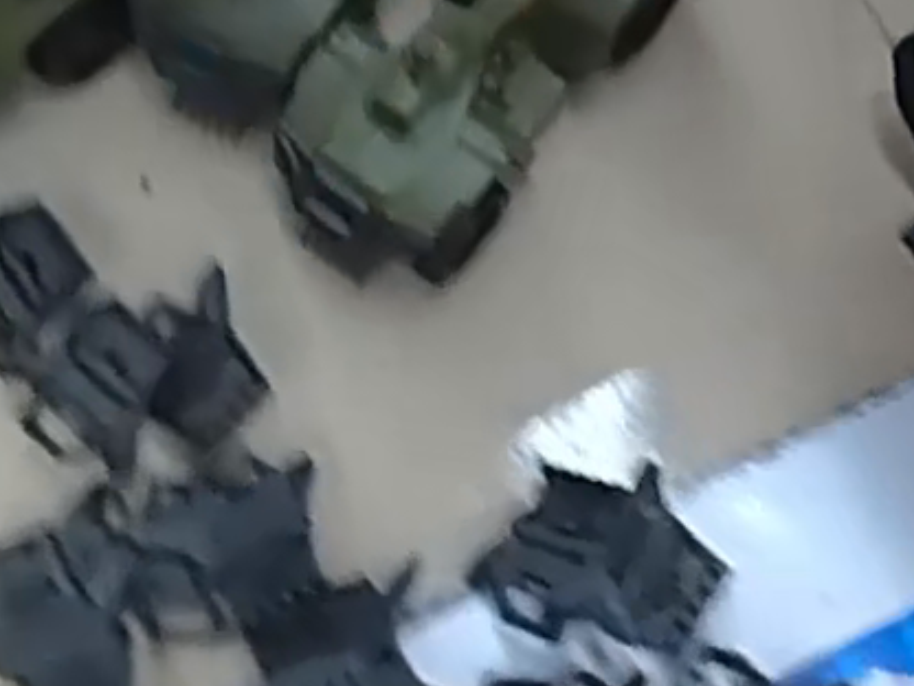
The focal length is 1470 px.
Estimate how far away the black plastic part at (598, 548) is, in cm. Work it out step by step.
Opposite edges: (468, 573), (727, 571)
True size ≈ 9.0 cm
Size in pixels = √((727 − 468)² + (573 − 571)²) = 259 px
Distance from the camera = focal length × true size / size in pixels = 1470 × 9.0 / 259 = 51.1 cm
